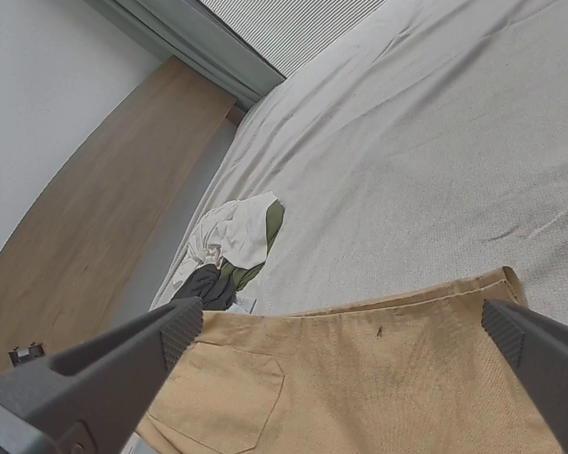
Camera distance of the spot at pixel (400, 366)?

It's roughly 240 mm from the lens.

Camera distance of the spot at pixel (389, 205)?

It's roughly 349 mm from the lens.

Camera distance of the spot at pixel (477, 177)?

It's roughly 254 mm from the lens.

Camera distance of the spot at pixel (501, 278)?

It's roughly 184 mm from the lens.

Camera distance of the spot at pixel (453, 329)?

It's roughly 214 mm from the lens.

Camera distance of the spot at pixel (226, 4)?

It's roughly 1118 mm from the lens.

